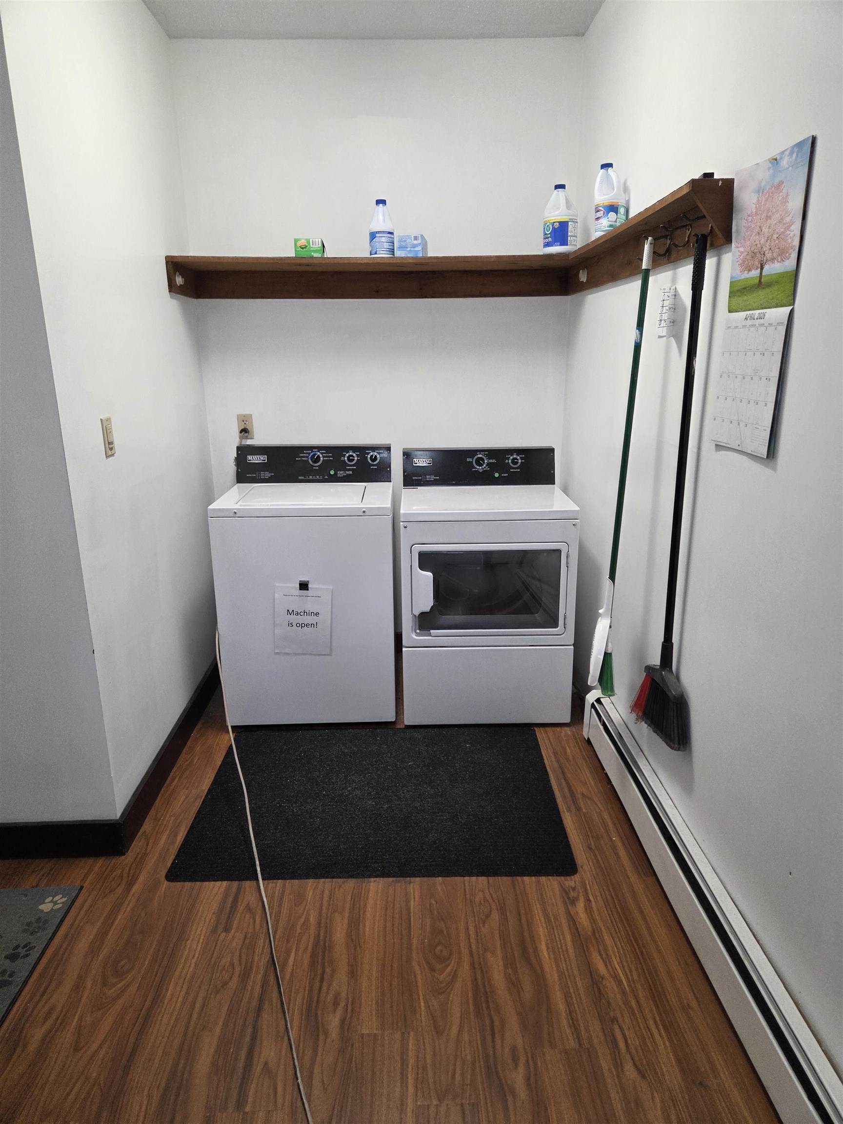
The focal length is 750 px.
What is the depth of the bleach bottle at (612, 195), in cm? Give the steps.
Endpoints: (610, 162), (610, 230)
Physical span ≈ 23.5 cm
Span in the image = 230 − 162 = 68 px
Distance = focal length × physical span / span in the image = 750 × 23.5 / 68 = 259.2 cm
